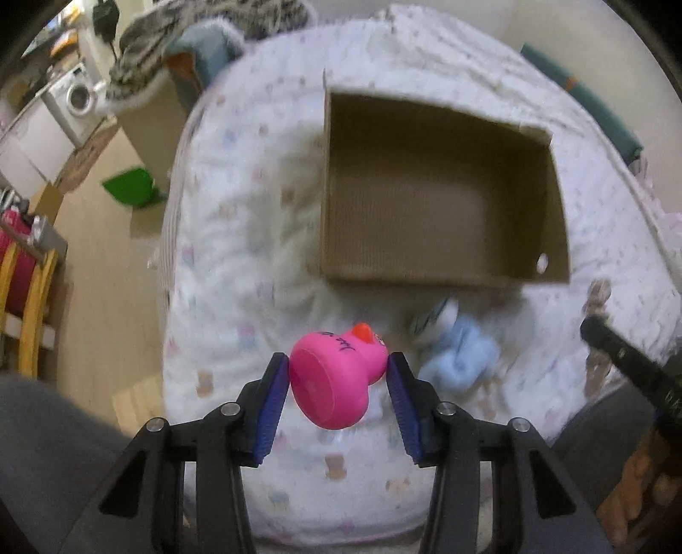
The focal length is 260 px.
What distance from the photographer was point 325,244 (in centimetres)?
21.1

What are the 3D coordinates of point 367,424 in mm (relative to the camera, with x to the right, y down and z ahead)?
(28, 129, 227)

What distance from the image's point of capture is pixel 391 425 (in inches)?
8.87

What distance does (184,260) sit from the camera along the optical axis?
28.8 centimetres

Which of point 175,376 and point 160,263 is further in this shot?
point 160,263

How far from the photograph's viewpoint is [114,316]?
747 millimetres

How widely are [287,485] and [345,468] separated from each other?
0.058 m

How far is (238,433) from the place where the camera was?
65 millimetres

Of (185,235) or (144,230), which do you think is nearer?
(185,235)

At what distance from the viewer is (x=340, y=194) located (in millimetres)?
300

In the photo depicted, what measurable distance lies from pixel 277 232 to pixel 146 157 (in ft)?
2.650

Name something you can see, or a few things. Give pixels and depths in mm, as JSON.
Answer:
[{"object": "pink duck", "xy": [336, 379], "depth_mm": 90}, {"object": "bed", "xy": [239, 255], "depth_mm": 289}]

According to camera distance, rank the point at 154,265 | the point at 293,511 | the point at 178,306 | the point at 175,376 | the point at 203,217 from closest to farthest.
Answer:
the point at 293,511
the point at 175,376
the point at 178,306
the point at 203,217
the point at 154,265

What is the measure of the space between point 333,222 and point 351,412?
0.791 ft

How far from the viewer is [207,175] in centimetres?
30.6

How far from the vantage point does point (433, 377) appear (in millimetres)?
202

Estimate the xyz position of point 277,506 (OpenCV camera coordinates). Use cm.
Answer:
(-5.7, 20.4, 17.9)

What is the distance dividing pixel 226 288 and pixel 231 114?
0.969ft
